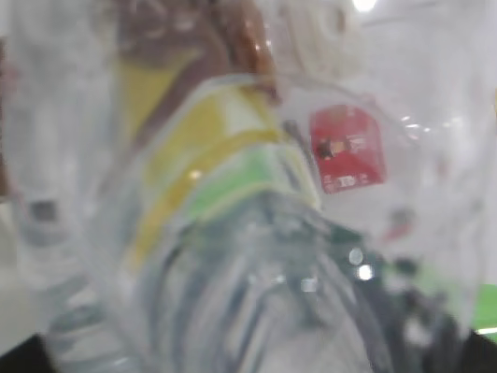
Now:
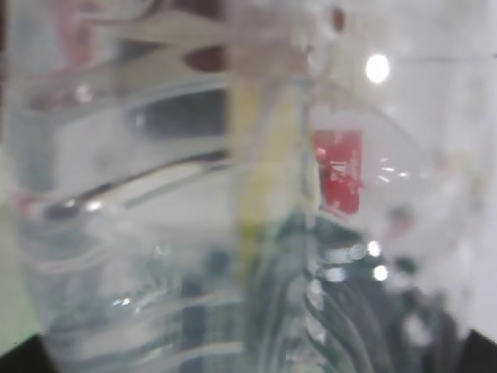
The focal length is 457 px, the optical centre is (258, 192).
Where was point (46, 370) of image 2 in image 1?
on the gripper
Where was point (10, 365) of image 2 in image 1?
on the gripper
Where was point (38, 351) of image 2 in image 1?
on the gripper
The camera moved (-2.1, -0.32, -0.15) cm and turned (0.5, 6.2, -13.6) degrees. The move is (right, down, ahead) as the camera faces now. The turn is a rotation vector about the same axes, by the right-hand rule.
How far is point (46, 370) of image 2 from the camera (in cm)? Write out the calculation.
In image 1: it moves with the camera, so can't triangulate
Depth ≈ 7.0 cm
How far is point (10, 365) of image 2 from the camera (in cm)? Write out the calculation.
In image 1: it moves with the camera, so can't triangulate
Depth ≈ 7.2 cm
